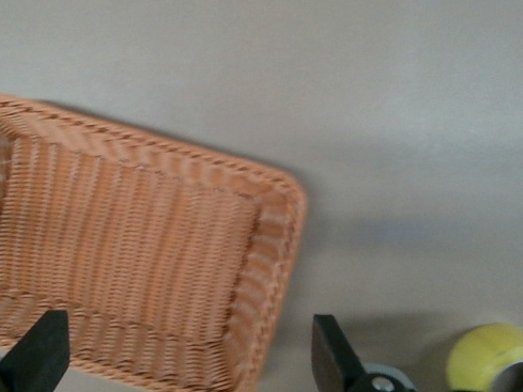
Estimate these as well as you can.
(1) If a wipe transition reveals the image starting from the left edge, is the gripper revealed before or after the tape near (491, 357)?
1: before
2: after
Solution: 1
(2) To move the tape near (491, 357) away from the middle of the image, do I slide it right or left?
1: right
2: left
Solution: 1
